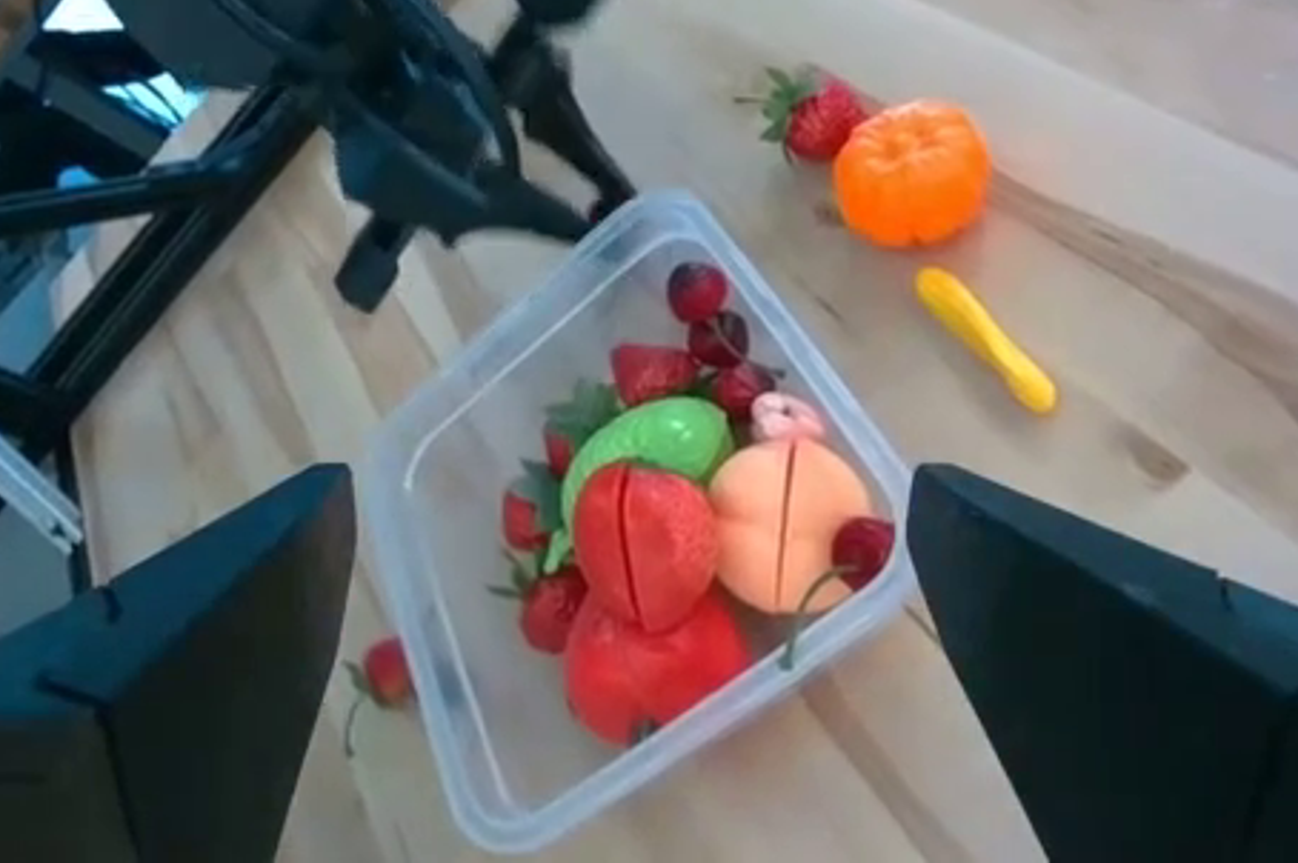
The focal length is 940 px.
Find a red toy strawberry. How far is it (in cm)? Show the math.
Position in the image: (813, 110)
Edges: (806, 157), (820, 84)
Size in the image = sqrt((820 - 806)^2 + (157 - 84)^2) = 74 px
Actual size: about 2.8 cm
Depth = focal length * actual size / size in the image = 940 * 2.8 / 74 = 35.6 cm
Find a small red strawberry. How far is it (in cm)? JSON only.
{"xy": [381, 672], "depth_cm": 38.7}
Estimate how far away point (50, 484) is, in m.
0.637
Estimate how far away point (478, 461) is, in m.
0.423
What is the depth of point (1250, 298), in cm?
27.0
